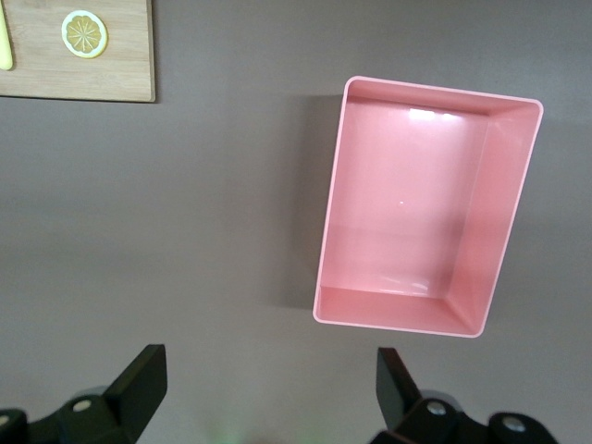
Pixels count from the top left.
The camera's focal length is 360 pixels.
Of the spot at pixel <302, 368> and the bin located at <508, 212>, the camera is closer to the bin located at <508, 212>.
Of the board located at <110, 78> and the spot at pixel <120, 308>, the camera is closer to the board located at <110, 78>.
Of the spot at pixel <562, 371> and the spot at pixel <414, 320>, the camera is closer to the spot at pixel <414, 320>.
Between the spot at pixel <414, 320> and the bin located at <508, 212>, the distance is 20 cm.
Measured from the camera, the spot at pixel <416, 252> is 57 cm away.
The camera is separated from the spot at pixel <329, 339> by 61 cm.
